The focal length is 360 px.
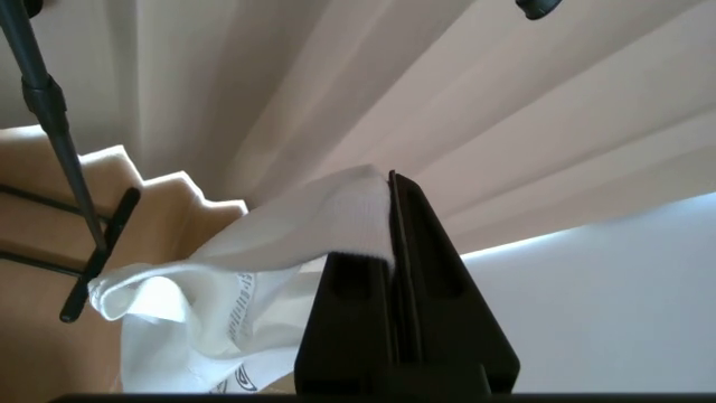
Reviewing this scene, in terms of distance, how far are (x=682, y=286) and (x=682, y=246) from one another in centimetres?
7.3

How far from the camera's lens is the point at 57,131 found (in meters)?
0.437

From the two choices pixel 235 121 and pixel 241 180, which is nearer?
pixel 235 121

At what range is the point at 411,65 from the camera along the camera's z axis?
56.7cm

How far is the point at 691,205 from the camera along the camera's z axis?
679 mm

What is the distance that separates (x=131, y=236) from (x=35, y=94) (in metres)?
0.836

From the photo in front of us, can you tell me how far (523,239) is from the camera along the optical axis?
3.155 feet

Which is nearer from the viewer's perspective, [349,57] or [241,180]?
[349,57]

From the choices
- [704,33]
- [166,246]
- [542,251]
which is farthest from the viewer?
[166,246]

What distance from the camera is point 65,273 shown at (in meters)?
1.003

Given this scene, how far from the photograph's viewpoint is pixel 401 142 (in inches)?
29.22

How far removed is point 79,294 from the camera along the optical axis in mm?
988

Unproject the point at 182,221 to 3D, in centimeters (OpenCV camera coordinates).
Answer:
(-54.3, 7.0, 119.0)

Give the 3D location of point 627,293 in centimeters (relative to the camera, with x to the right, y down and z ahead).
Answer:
(55.8, 19.0, 72.4)

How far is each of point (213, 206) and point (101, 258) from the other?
351mm

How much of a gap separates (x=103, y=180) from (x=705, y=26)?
1361 millimetres

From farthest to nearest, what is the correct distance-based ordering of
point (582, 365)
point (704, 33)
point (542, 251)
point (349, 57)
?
1. point (542, 251)
2. point (582, 365)
3. point (349, 57)
4. point (704, 33)

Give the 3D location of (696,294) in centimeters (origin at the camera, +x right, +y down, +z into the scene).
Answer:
(60.9, 16.8, 63.1)

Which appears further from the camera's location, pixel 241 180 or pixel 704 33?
pixel 241 180

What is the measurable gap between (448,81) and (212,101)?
505 mm

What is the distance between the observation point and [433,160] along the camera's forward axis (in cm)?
77.2

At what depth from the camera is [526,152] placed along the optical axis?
67.8cm

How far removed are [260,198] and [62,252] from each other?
556mm
